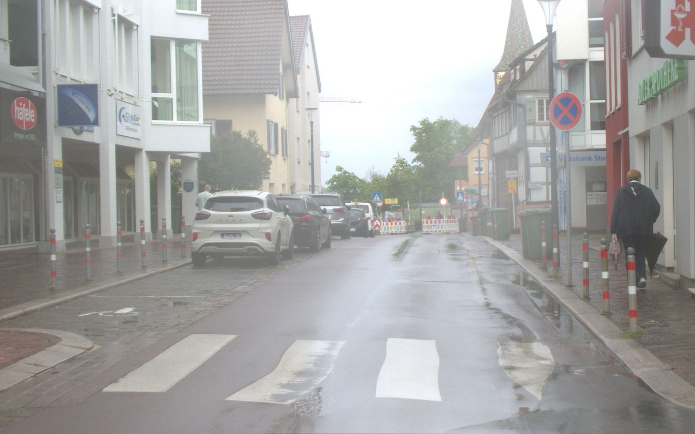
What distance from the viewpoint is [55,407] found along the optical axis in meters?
8.93

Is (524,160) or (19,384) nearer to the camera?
(19,384)

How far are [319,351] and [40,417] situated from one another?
153 inches

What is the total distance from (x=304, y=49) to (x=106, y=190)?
75.4 ft

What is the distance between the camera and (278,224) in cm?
2476

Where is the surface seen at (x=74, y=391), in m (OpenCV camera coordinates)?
(-2.08, 1.37, 9.52)

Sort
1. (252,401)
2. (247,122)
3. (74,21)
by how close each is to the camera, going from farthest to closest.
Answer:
(247,122) > (74,21) > (252,401)

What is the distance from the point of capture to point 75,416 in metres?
8.53

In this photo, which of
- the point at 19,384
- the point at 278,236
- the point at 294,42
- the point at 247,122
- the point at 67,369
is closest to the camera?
the point at 19,384

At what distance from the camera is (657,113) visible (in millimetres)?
21191

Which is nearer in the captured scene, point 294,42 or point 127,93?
point 127,93

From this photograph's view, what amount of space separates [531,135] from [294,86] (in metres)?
12.7

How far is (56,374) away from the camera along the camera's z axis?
10.4 metres

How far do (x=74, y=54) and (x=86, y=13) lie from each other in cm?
174

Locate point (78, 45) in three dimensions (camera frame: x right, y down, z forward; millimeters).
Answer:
(-6734, -4187, 31255)

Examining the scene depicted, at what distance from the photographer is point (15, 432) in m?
7.93

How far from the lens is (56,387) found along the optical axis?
967 cm

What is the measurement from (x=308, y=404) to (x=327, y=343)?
3.60 metres

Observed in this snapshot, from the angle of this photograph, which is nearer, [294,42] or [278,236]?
[278,236]

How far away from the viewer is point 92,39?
107 ft

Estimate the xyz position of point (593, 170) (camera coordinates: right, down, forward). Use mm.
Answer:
(9064, -1540, 45313)

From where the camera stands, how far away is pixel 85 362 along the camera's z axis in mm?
11326

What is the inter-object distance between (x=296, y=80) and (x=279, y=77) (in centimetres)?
793
